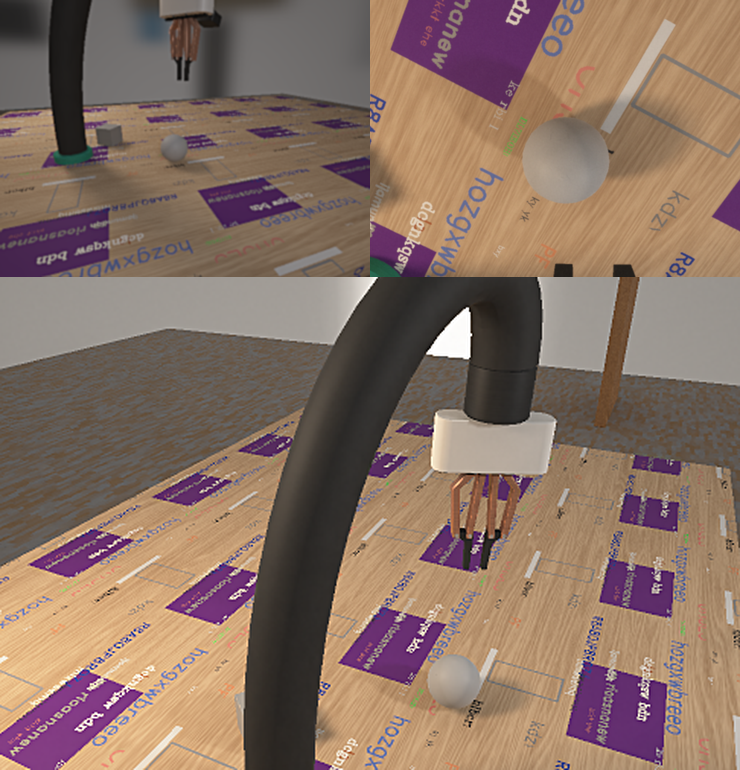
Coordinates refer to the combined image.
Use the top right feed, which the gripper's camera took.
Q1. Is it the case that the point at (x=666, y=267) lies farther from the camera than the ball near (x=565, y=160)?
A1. Yes

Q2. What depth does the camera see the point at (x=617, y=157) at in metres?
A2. 0.325 meters

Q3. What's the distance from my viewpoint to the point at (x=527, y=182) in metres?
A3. 0.338 meters

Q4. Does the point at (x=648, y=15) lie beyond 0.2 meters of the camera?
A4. Yes

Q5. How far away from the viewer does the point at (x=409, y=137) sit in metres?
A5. 0.333 meters

